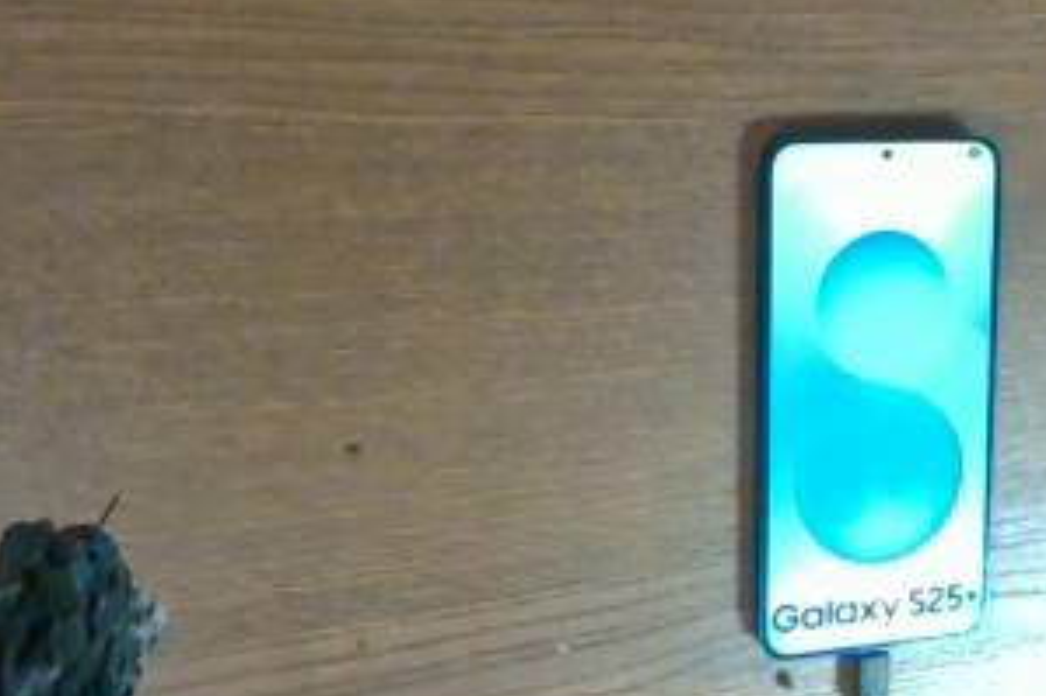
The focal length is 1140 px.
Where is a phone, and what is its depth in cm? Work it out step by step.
Pixel: (883, 208)
Opposite edges: (873, 646), (882, 143)
Apparent span = sqrt((882 - 873)^2 + (646 - 143)^2) = 503 px
Actual span: about 15.6 cm
Distance = focal length * actual span / apparent span = 1140 * 15.6 / 503 = 35.4 cm
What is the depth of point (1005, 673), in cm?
37.5
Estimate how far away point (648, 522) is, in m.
0.335
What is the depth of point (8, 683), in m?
0.078
